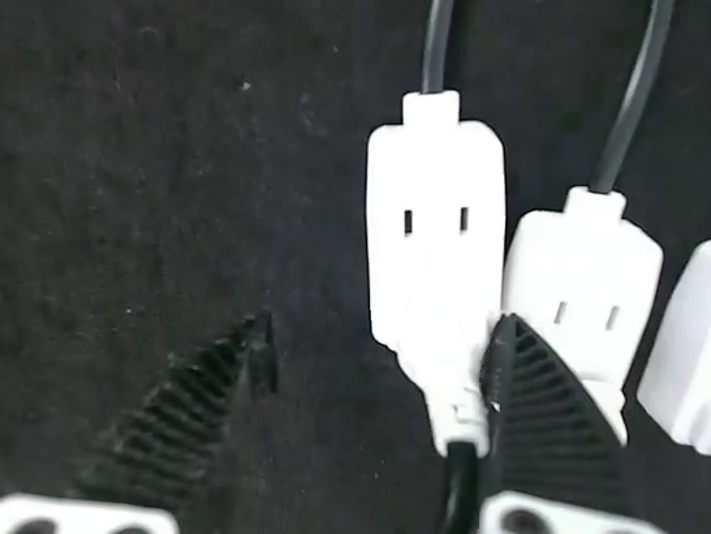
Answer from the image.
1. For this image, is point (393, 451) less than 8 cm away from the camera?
no
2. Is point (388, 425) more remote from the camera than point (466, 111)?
yes
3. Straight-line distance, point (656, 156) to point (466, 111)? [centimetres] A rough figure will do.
5
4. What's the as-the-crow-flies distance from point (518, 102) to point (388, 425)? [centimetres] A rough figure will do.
9
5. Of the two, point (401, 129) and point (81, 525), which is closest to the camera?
point (81, 525)
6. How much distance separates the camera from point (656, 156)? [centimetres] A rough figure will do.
14
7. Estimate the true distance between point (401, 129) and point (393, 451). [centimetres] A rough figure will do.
9
